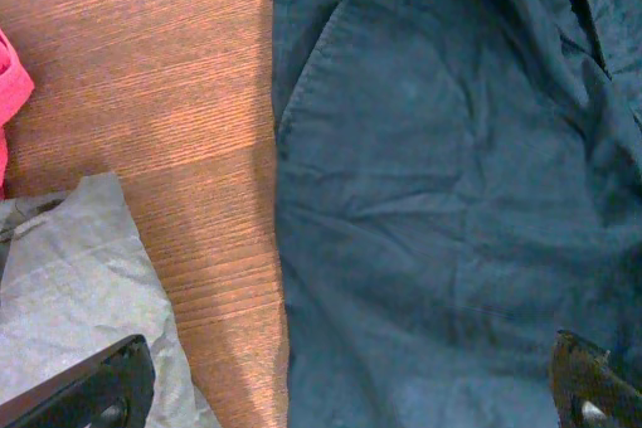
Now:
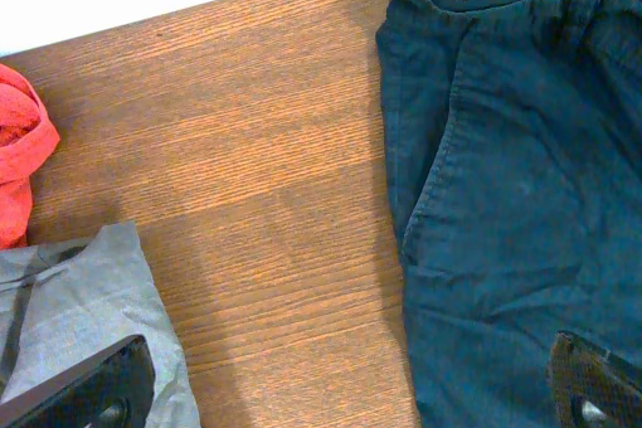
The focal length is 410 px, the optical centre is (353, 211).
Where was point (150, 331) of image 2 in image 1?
[136, 285]
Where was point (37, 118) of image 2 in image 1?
[7, 62]
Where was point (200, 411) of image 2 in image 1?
[191, 365]
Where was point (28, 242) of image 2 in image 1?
[5, 195]
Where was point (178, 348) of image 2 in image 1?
[166, 303]
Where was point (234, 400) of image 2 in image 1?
[226, 355]
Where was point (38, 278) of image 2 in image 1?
[16, 232]
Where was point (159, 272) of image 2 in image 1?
[145, 227]
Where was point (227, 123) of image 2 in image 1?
[213, 71]
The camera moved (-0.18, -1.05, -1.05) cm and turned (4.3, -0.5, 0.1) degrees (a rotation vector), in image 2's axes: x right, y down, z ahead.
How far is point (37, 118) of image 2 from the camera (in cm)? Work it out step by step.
Same point in image 1: (7, 62)
Lens distortion: small
Corrected for the turn = (7, 62) rotated by (-4.3, 0.5, -0.1) degrees = (21, 97)
Parallax in y = 97 − 118 = -21 px
Pixels from centre = 97 − 211 = -114 px
Depth = (focal length × move down − pixels from centre × move ahead) ÷ parallax = (410 × (-1.05) − (-114) × (-1.05)) ÷ (-21) = (-430.5 − 119.7) ÷ (-21) = -550.2 ÷ (-21) = 26.2 cm
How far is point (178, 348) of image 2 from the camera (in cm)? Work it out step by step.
Same point in image 1: (166, 303)
Lens distortion: small
Corrected for the turn = (166, 303) rotated by (-4.3, 0.5, -0.1) degrees = (167, 336)
Parallax in y = 336 − 348 = -12 px
Pixels from centre = 336 − 211 = 125 px
Depth = (focal length × move down − pixels from centre × move ahead) ÷ parallax = (410 × (-1.05) − 125 × (-1.05)) ÷ (-12) = (-430.5 − (-131.25)) ÷ (-12) = -299.25 ÷ (-12) = 24.9 cm
